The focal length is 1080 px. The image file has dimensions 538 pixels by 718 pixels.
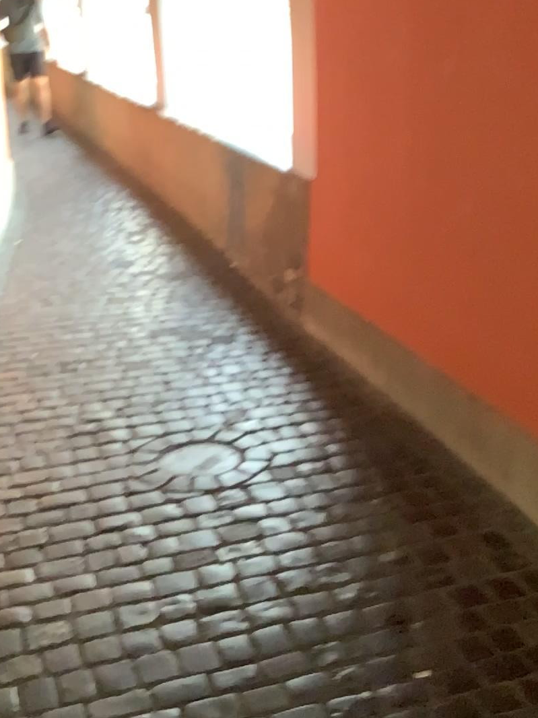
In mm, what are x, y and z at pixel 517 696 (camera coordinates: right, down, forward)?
(511, 692, 2266)

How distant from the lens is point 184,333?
4515 millimetres

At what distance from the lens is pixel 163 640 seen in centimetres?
249

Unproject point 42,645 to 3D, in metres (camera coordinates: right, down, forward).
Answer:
(-0.50, 0.63, 2.48)

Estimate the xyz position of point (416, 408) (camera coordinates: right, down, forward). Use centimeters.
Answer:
(49, 16, 358)

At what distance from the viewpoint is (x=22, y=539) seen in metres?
2.92

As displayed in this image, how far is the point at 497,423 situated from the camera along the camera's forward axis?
318cm

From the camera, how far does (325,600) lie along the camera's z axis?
262 centimetres

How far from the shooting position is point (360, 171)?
12.9 ft

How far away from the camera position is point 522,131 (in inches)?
110

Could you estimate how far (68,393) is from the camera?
12.8ft

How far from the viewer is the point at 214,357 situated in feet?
13.8

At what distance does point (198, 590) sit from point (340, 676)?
469 mm
